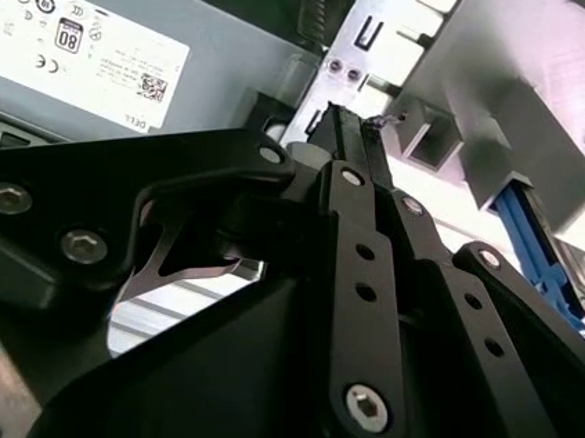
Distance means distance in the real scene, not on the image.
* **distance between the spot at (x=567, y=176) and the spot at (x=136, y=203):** 24 cm
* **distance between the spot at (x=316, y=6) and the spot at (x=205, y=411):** 22 cm
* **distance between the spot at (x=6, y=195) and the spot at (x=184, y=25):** 13 cm
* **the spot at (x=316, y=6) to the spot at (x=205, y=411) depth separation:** 18 cm
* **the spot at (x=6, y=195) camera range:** 8 cm
